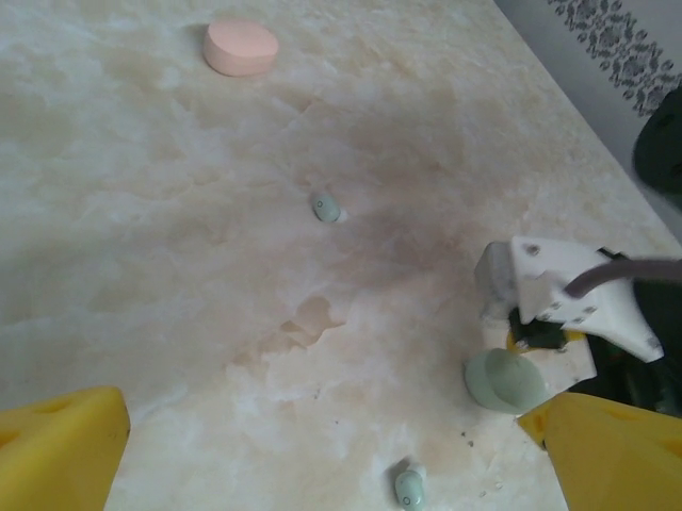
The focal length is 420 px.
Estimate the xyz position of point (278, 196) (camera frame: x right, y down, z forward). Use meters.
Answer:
(-0.040, -0.045, 0.304)

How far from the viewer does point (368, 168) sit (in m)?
0.360

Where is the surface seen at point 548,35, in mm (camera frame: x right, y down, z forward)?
(364, -380, 704)

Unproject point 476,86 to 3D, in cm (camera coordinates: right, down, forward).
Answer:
(17.8, -21.5, 52.0)

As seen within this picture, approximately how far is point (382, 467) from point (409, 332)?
9.3cm

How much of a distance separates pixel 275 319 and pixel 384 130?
224mm

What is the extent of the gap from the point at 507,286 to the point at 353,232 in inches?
5.63

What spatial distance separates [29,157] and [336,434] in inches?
9.36

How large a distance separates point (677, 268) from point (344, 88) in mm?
318

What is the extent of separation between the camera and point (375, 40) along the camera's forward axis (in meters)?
0.459

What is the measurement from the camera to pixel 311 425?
0.791 feet

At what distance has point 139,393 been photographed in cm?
20.9

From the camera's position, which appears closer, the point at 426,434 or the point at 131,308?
the point at 131,308

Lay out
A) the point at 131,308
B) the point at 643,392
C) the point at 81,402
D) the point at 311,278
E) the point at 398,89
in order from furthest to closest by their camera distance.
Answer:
the point at 398,89 → the point at 311,278 → the point at 131,308 → the point at 643,392 → the point at 81,402

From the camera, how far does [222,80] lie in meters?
0.329

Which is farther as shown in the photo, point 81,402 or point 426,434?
point 426,434

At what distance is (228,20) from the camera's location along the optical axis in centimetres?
32.7

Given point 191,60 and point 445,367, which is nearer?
point 445,367

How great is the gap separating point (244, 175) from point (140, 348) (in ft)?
0.454

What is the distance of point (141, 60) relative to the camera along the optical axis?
0.990 feet

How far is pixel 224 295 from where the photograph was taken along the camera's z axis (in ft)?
0.826

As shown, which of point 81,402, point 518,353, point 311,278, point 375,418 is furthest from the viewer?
point 518,353

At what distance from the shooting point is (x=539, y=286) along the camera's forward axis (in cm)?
18.9
